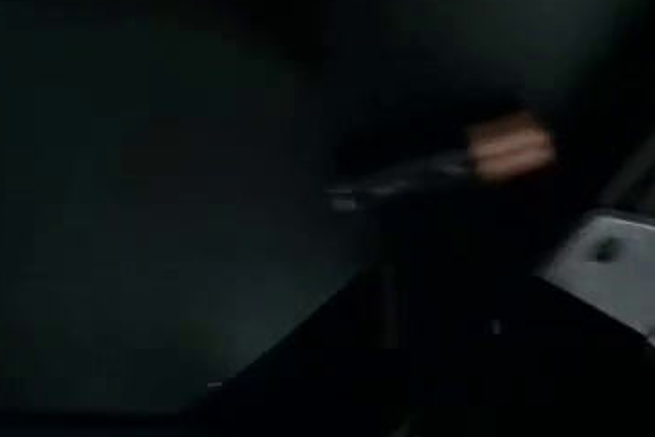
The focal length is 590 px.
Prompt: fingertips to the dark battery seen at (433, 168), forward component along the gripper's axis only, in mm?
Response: 38 millimeters

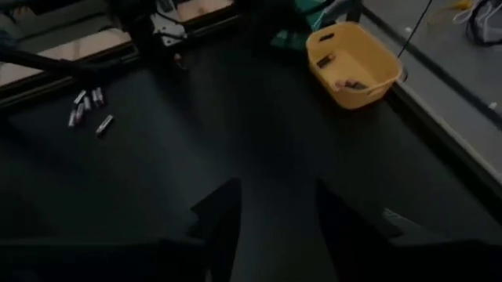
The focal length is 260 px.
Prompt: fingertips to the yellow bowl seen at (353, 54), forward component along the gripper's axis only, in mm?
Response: 408 millimeters

